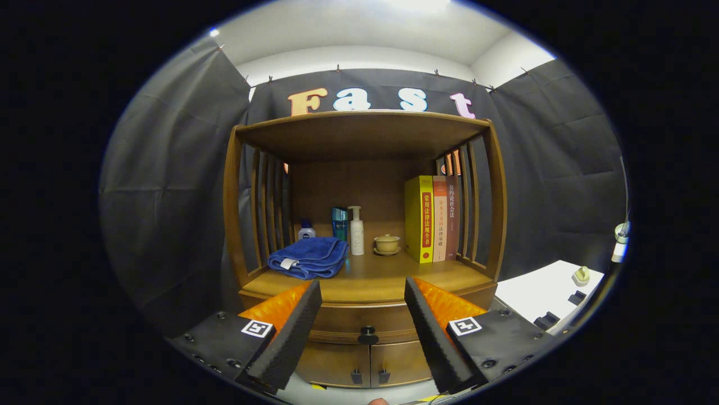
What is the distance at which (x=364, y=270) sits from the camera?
0.469 m

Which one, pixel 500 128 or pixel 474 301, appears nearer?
pixel 474 301

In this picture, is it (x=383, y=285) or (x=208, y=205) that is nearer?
(x=383, y=285)

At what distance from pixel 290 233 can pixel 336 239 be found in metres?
0.241

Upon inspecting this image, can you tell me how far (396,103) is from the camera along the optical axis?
782mm

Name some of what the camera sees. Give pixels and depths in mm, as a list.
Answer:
- desk (370, 278): 410 mm
- wooden cabinet (500, 214): 314 mm
- folded blue towel (309, 257): 425 mm
- drawer (359, 319): 297 mm
- small lidded cup (387, 243): 571 mm

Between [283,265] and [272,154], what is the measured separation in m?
0.394

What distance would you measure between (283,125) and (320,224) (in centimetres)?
42.3

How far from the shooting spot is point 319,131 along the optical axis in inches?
15.90

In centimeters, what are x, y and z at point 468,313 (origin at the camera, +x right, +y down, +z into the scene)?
(5.7, 6.5, 7.3)

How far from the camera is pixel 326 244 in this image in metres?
0.481

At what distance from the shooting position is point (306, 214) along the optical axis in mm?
667

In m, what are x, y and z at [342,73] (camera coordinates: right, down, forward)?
(-0.124, -0.909, 0.777)

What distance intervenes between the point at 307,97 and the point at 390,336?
117.0cm

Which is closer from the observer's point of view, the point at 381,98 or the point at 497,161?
the point at 497,161

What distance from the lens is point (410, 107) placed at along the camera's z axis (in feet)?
2.568

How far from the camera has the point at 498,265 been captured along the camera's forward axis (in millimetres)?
299

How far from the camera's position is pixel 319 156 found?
0.598 metres
